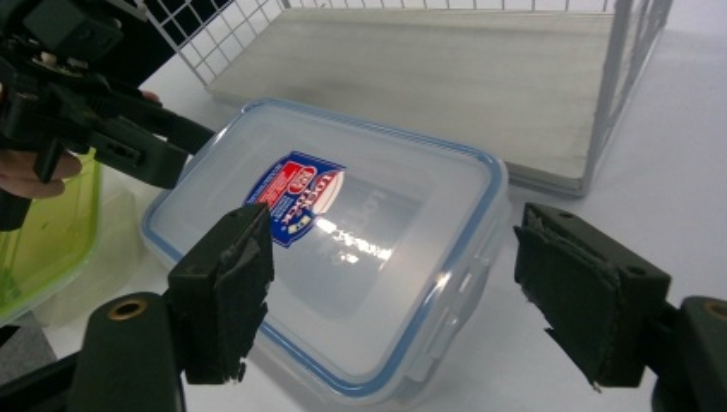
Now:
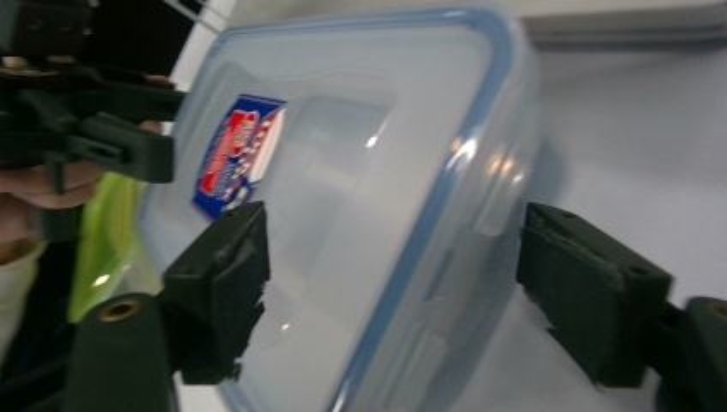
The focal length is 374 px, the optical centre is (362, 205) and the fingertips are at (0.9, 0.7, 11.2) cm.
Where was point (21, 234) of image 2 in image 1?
out of view
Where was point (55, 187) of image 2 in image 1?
[42, 175]
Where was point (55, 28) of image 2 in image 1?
[95, 40]
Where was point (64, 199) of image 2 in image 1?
[38, 189]
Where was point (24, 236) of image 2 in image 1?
out of view
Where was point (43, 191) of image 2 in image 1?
[20, 176]
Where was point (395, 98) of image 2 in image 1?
[434, 186]
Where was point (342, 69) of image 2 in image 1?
[386, 157]
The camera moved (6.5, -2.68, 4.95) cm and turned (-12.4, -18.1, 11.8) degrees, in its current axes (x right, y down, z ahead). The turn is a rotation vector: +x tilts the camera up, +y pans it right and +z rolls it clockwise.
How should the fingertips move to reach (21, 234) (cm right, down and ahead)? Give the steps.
Same point in image 1: out of view, so can't triangulate
Depth ≈ 24.1 cm
Right of the camera ≈ -22.2 cm
Down from the camera ≈ 1.9 cm
From the fingertips = (right, down, depth) - fingertips = (-22.2, 1.9, 24.1) - (0.9, 0.7, 11.2) = (-23.1, 1.2, 12.9) cm
If I closed now, would that point be between the fingertips? no
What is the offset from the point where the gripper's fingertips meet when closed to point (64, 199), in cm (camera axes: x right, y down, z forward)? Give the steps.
Same point in image 1: (38, 189)
Lens distortion: small
Corrected for the turn = (38, 189) rotated by (12.4, 18.1, -11.8) degrees = (197, 162)
Disparity in x = 197 - 64 = 133 px
Pixels from centre = 197 - 362 = -165 px
Depth = (focal length · move right - pixels from centre · move ahead) / disparity = (374 · 6.5 - (-165) · 4.95) / 133 = (2431 - (-816.75)) / 133 = 3247.75 / 133 = 24.4 cm
Right of the camera ≈ -19.7 cm
Down from the camera ≈ -0.4 cm
From the fingertips = (right, down, depth) - fingertips = (-19.7, -0.4, 24.4) - (0.9, 0.7, 11.2) = (-20.6, -1.1, 13.2) cm
If I closed now, would that point be between the fingertips? no
